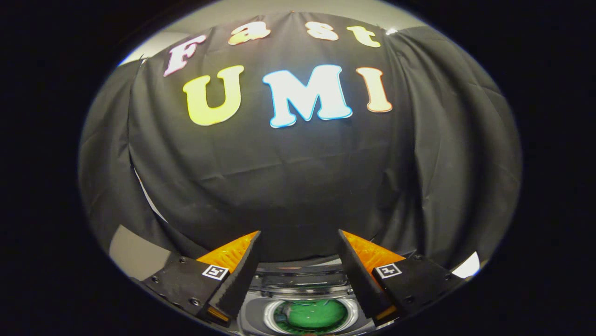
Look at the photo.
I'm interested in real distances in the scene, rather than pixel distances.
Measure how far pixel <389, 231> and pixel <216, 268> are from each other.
approx. 1085 millimetres
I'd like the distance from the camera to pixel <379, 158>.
approx. 720 millimetres
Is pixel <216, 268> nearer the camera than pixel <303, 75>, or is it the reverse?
pixel <216, 268>
